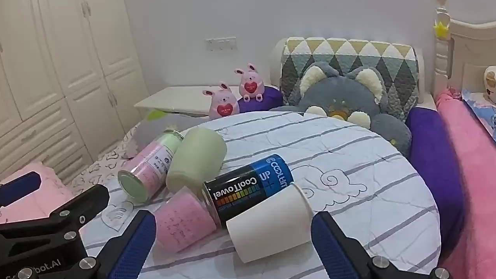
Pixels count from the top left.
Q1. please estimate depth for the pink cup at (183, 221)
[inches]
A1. I'd say 10.5 in.

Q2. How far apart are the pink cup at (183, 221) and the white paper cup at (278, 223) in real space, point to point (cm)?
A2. The distance is about 10.9 cm.

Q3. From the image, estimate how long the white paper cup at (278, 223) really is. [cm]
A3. 8.6 cm.

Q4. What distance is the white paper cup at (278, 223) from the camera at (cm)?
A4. 23.4 cm.

